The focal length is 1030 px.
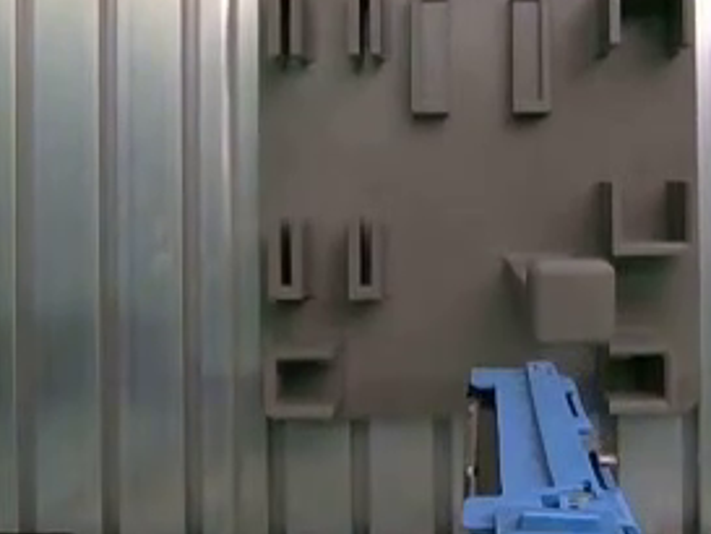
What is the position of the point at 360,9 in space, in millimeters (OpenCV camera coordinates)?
(2, -118, 467)

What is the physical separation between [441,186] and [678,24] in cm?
13.2

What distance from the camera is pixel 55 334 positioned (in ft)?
1.69

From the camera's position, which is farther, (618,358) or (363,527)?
(363,527)

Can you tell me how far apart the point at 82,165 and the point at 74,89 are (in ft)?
0.12

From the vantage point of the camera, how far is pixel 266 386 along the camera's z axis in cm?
46.3

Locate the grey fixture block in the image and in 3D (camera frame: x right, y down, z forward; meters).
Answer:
(472, 181), at (0.055, -0.041, 0.479)

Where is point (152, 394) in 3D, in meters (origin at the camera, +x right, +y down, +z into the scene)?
(-0.095, 0.059, 0.514)

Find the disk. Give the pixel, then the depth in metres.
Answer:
[553, 530], 0.140 metres

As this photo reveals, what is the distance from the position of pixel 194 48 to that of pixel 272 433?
0.19 meters

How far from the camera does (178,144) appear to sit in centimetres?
50.3

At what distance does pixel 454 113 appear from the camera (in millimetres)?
477

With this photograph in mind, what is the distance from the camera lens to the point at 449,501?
0.50 m

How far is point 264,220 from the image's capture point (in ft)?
1.61

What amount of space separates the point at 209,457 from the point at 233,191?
0.417 feet

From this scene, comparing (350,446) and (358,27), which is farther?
(350,446)

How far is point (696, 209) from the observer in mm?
441

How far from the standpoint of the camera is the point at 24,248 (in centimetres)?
51.4

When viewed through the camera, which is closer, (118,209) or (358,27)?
(358,27)
